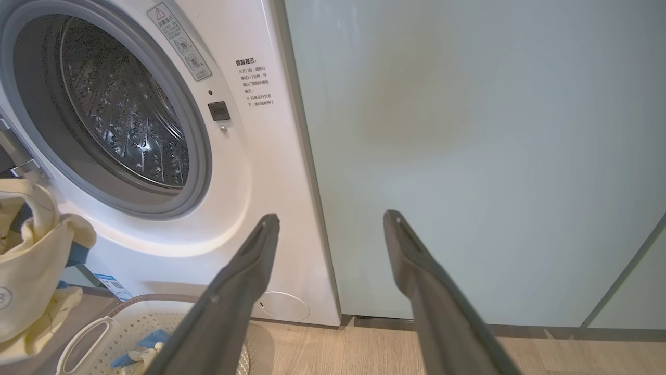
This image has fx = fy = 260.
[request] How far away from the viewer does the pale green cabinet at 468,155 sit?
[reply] About 27.4 cm.
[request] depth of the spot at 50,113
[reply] About 38.5 cm.
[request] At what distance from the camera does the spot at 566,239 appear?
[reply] About 31.7 cm.
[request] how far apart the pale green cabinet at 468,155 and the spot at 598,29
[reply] About 14.6 cm.
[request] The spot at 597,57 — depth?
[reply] About 20.8 cm.
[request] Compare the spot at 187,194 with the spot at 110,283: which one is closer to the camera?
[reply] The spot at 187,194.
